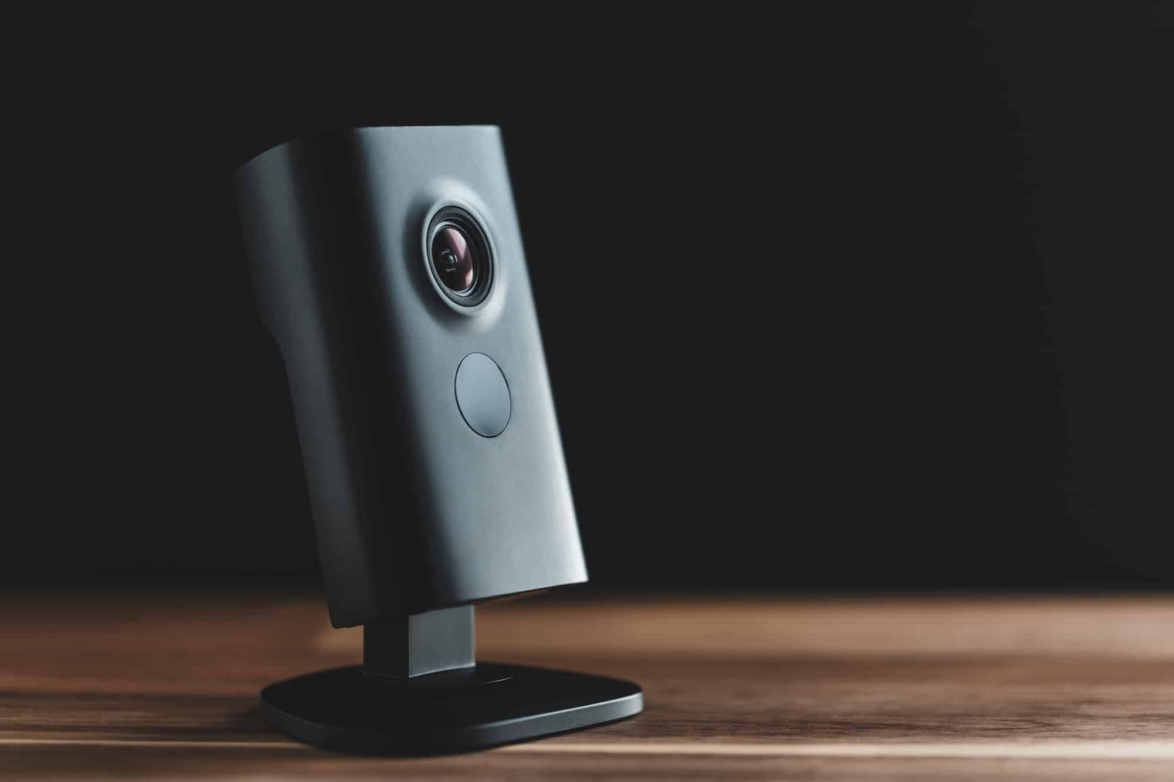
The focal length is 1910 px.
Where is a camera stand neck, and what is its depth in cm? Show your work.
Pixel: (419, 643)
Opposite edges: (363, 654), (474, 634)
Apparent span = sqrt((474 - 363)**2 + (654 - 634)**2) = 113 px
Real span ~ 2.1 cm
Distance from the camera = focal length * real span / apparent span = 1910 * 2.1 / 113 = 35.5 cm
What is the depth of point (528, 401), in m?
0.353
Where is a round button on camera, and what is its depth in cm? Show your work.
Pixel: (482, 395)
Opposite edges: (473, 354), (492, 436)
Apparent span = sqrt((492 - 473)**2 + (436 - 354)**2) = 84 px
Real span ~ 1.5 cm
Distance from the camera = focal length * real span / apparent span = 1910 * 1.5 / 84 = 34.1 cm
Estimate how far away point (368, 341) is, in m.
0.329
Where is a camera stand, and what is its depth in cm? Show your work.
Pixel: (437, 694)
Opposite edges: (260, 694), (641, 694)
Apparent span = 641 - 260 = 381 px
Real span ~ 6.7 cm
Distance from the camera = focal length * real span / apparent span = 1910 * 6.7 / 381 = 33.6 cm
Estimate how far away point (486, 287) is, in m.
0.351
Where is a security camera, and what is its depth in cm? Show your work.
Pixel: (418, 436)
Opposite edges: (371, 131), (465, 745)
Apparent span = sqrt((465 - 371)**2 + (745 - 131)**2) = 621 px
Real span ~ 11.0 cm
Distance from the camera = focal length * real span / apparent span = 1910 * 11.0 / 621 = 33.8 cm
